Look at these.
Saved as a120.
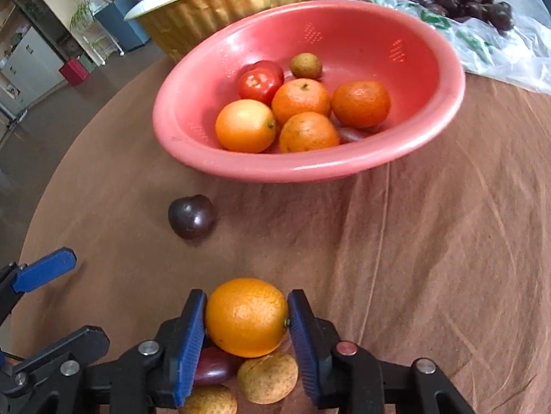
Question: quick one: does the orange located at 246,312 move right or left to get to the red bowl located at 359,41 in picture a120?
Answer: Right.

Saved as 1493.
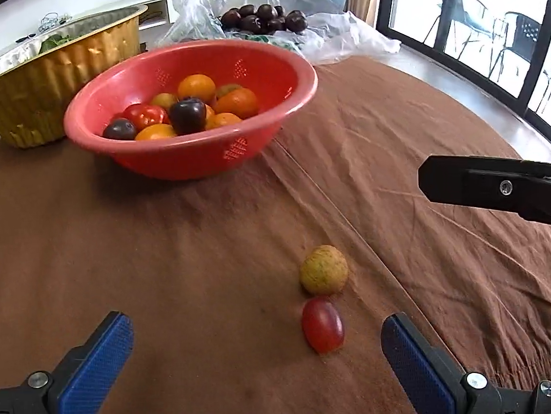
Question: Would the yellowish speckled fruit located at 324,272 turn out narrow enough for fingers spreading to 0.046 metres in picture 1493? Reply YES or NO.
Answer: YES.

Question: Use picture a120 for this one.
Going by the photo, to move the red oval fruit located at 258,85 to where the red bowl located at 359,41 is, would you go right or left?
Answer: Right.

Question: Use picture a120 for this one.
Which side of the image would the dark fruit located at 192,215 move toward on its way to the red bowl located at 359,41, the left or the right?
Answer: Right.

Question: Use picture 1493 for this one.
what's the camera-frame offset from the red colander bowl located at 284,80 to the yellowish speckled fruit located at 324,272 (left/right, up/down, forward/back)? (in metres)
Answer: Right: 0.010 metres, down: 0.146 metres, back: 0.090 metres.

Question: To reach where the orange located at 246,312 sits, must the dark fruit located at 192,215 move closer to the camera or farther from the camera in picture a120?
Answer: Closer.

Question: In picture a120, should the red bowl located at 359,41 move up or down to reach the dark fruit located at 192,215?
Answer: Down.

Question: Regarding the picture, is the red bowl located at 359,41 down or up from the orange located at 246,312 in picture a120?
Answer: Up.

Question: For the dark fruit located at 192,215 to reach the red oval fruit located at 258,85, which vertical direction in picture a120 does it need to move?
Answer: Up.

